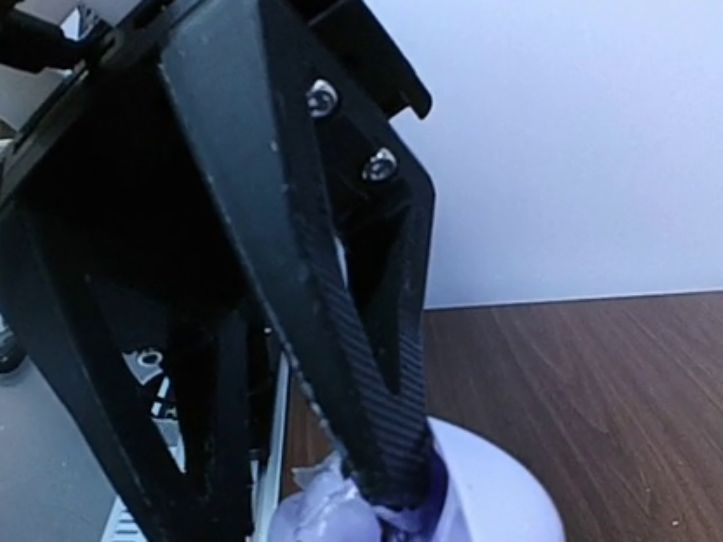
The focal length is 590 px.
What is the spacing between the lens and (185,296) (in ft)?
0.421

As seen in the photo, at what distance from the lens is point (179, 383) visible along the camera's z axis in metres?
0.126

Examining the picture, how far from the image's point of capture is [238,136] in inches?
3.11

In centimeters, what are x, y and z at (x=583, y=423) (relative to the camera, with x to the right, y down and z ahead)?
(19.5, 12.9, 48.0)

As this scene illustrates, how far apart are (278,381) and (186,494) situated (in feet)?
1.567

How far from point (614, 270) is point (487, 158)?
24.3 centimetres

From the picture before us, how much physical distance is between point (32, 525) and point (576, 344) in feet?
1.798

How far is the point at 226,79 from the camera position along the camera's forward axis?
0.264 ft

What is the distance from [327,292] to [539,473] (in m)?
0.409

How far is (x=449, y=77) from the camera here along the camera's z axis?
639 millimetres

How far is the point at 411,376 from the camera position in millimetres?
90

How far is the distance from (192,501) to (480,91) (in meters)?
0.632

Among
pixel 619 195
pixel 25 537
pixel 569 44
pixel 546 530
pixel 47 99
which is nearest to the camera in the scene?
pixel 546 530

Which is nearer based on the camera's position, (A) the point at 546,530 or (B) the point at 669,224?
(A) the point at 546,530

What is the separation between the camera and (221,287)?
14.2 centimetres

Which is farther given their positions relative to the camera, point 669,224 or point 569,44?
point 669,224

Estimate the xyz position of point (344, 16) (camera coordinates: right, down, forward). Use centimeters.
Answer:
(-0.3, -5.4, 11.8)

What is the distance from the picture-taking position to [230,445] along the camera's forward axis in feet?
0.363

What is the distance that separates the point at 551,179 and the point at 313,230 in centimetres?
67.5

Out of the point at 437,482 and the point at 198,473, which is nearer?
the point at 437,482

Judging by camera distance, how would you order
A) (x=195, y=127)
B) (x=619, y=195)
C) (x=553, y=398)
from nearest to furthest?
(x=195, y=127), (x=553, y=398), (x=619, y=195)

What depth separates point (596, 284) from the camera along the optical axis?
75.8 cm

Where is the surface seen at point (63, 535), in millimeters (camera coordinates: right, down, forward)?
(-219, 193, 363)
